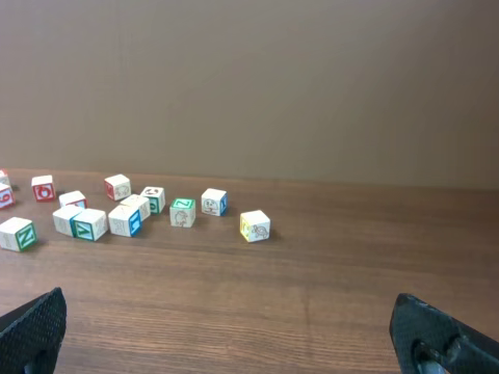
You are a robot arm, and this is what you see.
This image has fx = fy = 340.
To touch the small pale cube at x=256, y=222 and then the pale wooden cube at x=16, y=232, should the gripper travel to the left or right?
Answer: Left
If this image were projected onto a see-through screen, is the pale wooden cube at x=16, y=232 on the left or right for viewers behind the screen?
Answer: Right
